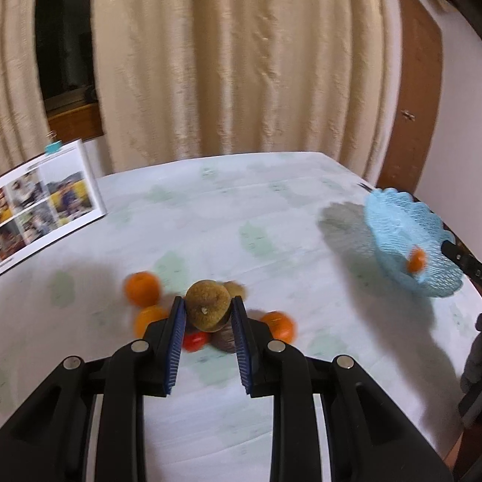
Rebuilding this photo as paper cutout layers, should the brownish-green round fruit seen at (207,297) be placed in front of the red tomato seen at (196,340)? Answer in JSON. Answer: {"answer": "yes"}
Does the right side of the frame lie nearer to the orange seen at (141,287) than the left side does? Answer in JSON. Answer: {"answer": "no"}
In standard image coordinates, is the x value of the orange seen at (141,287) less than half the image width? Answer in JSON. Answer: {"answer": "yes"}
